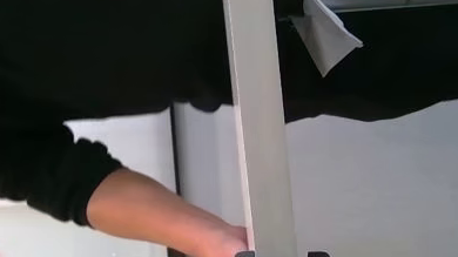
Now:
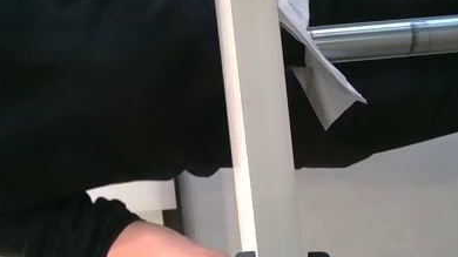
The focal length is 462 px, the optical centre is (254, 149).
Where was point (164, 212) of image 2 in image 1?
hidden
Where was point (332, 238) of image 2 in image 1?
[320, 225]
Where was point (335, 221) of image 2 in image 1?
[322, 208]
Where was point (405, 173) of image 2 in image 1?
[387, 165]
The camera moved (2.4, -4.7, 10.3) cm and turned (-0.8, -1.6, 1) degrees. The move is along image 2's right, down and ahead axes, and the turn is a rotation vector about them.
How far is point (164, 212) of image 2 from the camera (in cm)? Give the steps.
In image 1: hidden, so can't triangulate
Depth by eye ≈ 128.5 cm
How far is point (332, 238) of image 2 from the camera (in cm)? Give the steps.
In image 1: (320, 225)
Lens distortion: small
Without the rotation = (320, 225) rotated by (0.8, 1.6, -1) degrees = (334, 217)
Disparity in y = 217 − 238 = -21 px
Pixels from centre = 217 − 149 = 68 px
Depth = (focal length × move down − pixels from centre × move ahead) ÷ disparity = (462 × (-4.7) − 68 × 10.3) ÷ (-21) = (-2171.4 − 700.4) ÷ (-21) = -2871.8 ÷ (-21) = 136.8 cm
